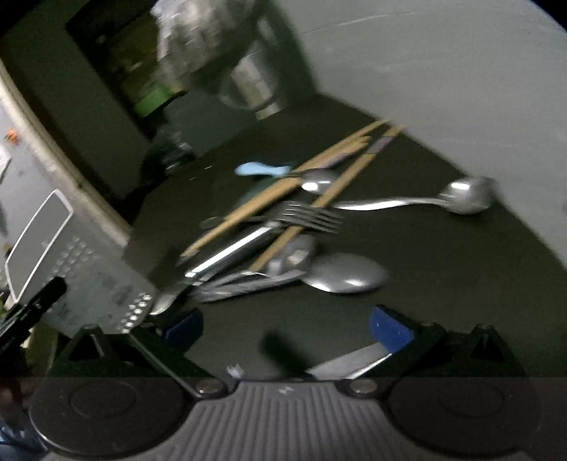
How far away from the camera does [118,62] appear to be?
1290mm

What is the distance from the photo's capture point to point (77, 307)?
0.20 metres

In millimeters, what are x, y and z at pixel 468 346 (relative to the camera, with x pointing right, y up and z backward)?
(60, -33, -68)

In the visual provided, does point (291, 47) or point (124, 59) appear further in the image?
point (124, 59)

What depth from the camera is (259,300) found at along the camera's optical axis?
0.699 feet

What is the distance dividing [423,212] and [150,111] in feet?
6.73

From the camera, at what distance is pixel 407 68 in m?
0.19

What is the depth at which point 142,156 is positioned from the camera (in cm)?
173.8

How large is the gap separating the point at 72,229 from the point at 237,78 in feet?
2.26

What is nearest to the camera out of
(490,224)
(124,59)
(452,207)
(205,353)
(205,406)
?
(205,406)

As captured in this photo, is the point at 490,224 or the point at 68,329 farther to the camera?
the point at 68,329

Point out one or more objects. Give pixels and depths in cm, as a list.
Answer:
- large spoon (347, 273): 18.1 cm
- metal pot (251, 84): 68.6 cm
- caddy (88, 262): 21.6 cm
- fork (308, 214): 23.6 cm

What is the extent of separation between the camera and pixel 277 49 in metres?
0.57

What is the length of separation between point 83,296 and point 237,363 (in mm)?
180

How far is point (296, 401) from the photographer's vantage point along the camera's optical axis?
51 mm

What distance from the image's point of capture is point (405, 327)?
9.6 cm

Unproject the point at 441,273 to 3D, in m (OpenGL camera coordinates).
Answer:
(0.102, -0.017, -0.155)

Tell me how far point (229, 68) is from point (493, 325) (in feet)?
1.87
